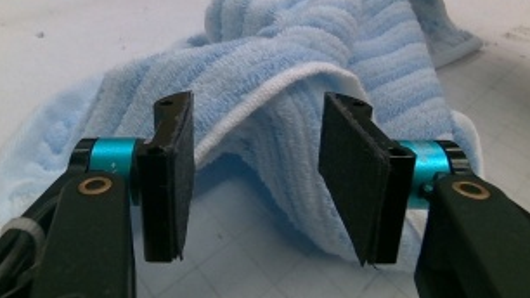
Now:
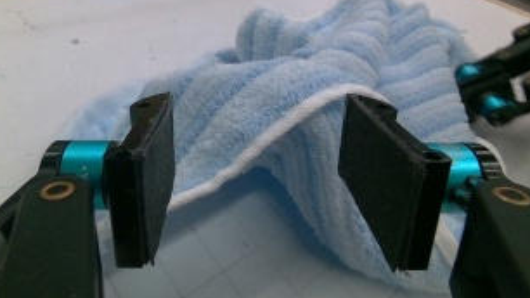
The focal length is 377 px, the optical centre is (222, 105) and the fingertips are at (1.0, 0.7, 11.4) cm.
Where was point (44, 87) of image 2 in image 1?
[5, 85]
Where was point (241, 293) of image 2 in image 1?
[216, 288]
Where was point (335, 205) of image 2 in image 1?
[306, 190]
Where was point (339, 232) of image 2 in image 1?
[312, 217]
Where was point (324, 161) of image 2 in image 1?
[293, 146]
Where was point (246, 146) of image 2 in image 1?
[205, 135]
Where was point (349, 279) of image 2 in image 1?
[327, 266]
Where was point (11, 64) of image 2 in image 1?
out of view
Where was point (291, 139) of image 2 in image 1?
[259, 124]
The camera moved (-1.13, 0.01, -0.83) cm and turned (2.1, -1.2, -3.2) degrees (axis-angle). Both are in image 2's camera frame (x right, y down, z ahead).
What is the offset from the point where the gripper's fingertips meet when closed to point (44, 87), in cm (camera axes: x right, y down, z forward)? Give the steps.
In image 1: (5, 85)
Lens distortion: small
With the camera's turn undone = (5, 85) rotated by (-2.1, 1.2, 3.2) degrees = (17, 87)
Parallax in x = 17 - 44 = -27 px
Pixels from centre = 17 - 222 = -205 px
Depth = (focal length * move right - pixels from centre * move ahead) / parallax = (377 * (-1.13) - (-205) * (-0.83)) / (-27) = (-426.01 - 170.15) / (-27) = -596.16 / (-27) = 22.1 cm
Right of the camera = (x - centre x) * depth / focal length = (44 - 222) * 22.1 / 377 = -10.4 cm
Down from the camera = (y - centre y) * depth / focal length = (87 - 105) * 22.1 / 377 = -1.1 cm
Offset = (right, down, depth) - fingertips = (-10.4, -1.1, 22.1) - (1.0, 0.7, 11.4) = (-11.4, -1.8, 10.7) cm
If I closed now, would that point be between the fingertips? no
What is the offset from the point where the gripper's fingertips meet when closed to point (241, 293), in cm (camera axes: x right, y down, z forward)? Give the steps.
In image 1: (216, 288)
Lens distortion: small
With the camera's turn undone = (216, 288) rotated by (-2.1, 1.2, 3.2) degrees = (213, 305)
Parallax in x = 213 - 241 = -28 px
Pixels from centre = 213 - 222 = -9 px
Depth = (focal length * move right - pixels from centre * move ahead) / parallax = (377 * (-1.13) - (-9) * (-0.83)) / (-28) = (-426.01 - 7.47) / (-28) = -433.48 / (-28) = 15.5 cm
Right of the camera = (x - centre x) * depth / focal length = (241 - 222) * 15.5 / 377 = 0.8 cm
Down from the camera = (y - centre y) * depth / focal length = (293 - 105) * 15.5 / 377 = 7.7 cm
Offset = (right, down, depth) - fingertips = (0.8, 7.7, 15.5) - (1.0, 0.7, 11.4) = (-0.2, 7.0, 4.1) cm
If I closed now, would that point be between the fingertips? no
